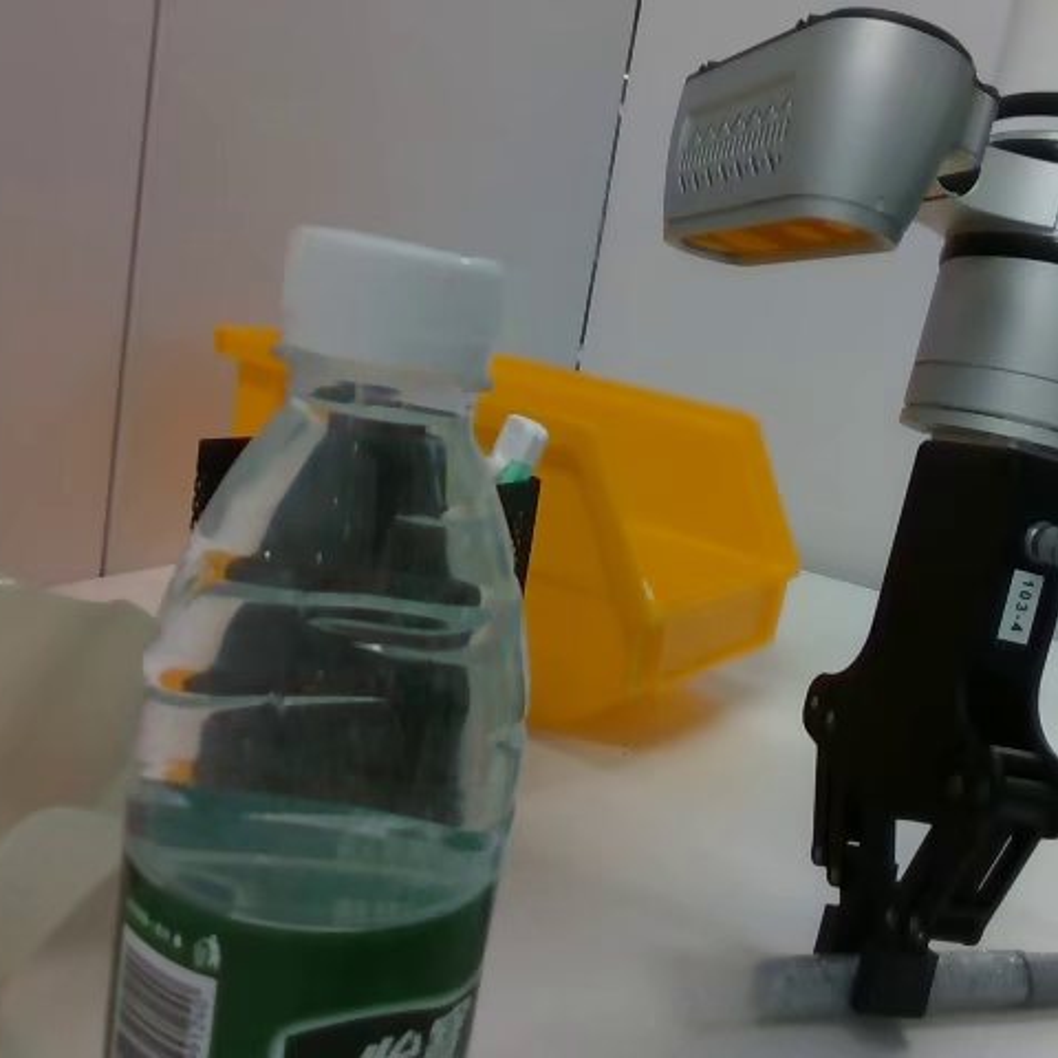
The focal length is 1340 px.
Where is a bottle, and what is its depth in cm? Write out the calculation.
Position in the image: (331, 737)
Opposite edges: (160, 636), (526, 677)
Apparent size = √((526 − 160)² + (677 − 636)²) = 368 px
True size ≈ 5.4 cm
Distance from the camera = focal length × true size ÷ apparent size = 1340 × 5.4 ÷ 368 = 19.7 cm
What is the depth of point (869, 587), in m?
0.881
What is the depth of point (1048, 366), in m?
0.326
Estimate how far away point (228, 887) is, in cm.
19.0
